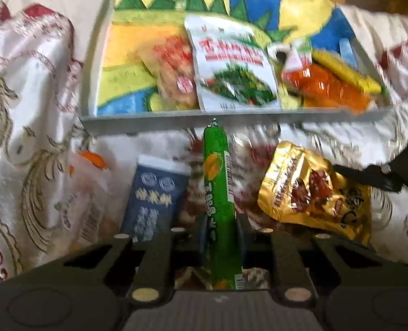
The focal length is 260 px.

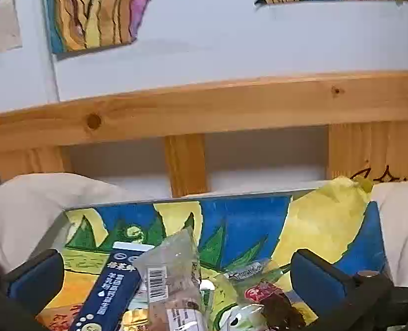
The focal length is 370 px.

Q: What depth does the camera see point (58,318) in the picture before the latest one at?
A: About 4.5cm.
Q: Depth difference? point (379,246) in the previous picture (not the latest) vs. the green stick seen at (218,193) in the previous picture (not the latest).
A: About 3.5cm.
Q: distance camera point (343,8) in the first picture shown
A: About 36.5cm.
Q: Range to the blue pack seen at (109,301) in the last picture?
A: About 29.8cm.
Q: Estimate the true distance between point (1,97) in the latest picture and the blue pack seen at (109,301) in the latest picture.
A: About 39.0cm.
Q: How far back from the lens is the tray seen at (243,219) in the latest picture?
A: About 38.9cm.
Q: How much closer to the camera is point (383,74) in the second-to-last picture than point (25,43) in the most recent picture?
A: 15.7cm.
